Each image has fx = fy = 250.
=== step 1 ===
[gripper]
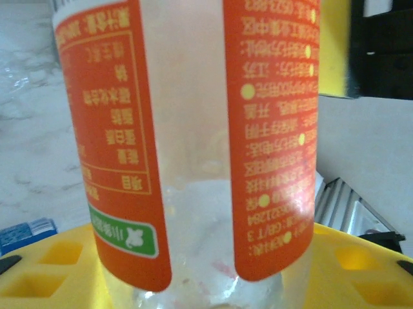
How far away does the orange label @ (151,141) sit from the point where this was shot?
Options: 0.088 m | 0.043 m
0.043 m
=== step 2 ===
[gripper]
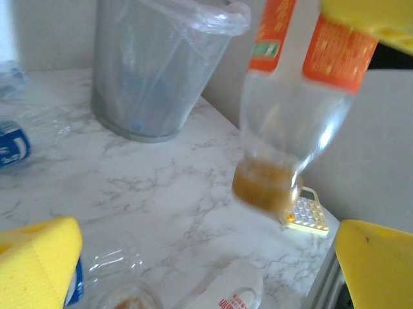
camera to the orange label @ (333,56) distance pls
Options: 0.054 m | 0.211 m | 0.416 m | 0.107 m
0.107 m
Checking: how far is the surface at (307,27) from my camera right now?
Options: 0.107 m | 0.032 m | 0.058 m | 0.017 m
0.107 m
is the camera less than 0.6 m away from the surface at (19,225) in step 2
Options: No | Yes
Yes
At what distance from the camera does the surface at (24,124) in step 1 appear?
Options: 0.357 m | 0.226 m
0.357 m
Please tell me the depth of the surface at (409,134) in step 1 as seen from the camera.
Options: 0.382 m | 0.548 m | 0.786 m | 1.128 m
0.548 m
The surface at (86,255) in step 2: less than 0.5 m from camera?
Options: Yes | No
Yes
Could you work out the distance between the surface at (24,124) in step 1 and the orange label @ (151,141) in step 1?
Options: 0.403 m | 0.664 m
0.403 m
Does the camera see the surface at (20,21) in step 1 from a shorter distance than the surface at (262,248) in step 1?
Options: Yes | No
No
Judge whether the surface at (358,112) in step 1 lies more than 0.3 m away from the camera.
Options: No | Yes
Yes
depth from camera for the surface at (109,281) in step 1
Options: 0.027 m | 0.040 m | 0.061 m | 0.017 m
0.061 m
